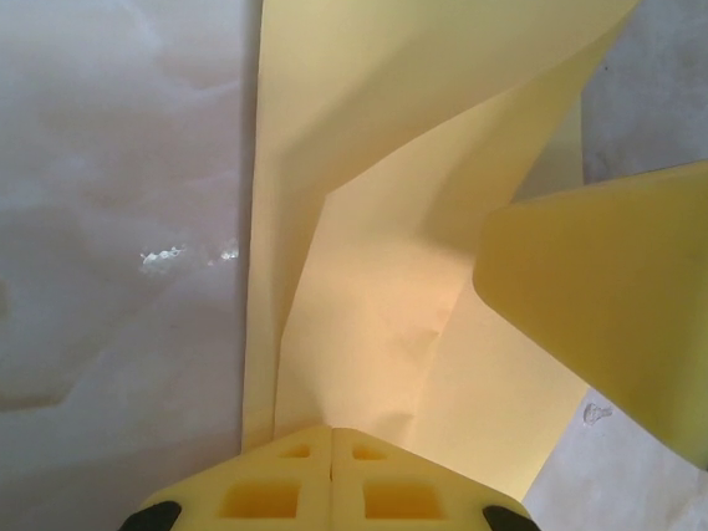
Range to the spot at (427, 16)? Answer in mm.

105 mm.

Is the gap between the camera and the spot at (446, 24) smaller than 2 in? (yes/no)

No.

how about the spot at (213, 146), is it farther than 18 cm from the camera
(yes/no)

No.

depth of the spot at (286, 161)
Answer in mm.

89 mm.

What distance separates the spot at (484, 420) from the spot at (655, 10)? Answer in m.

0.13 m.

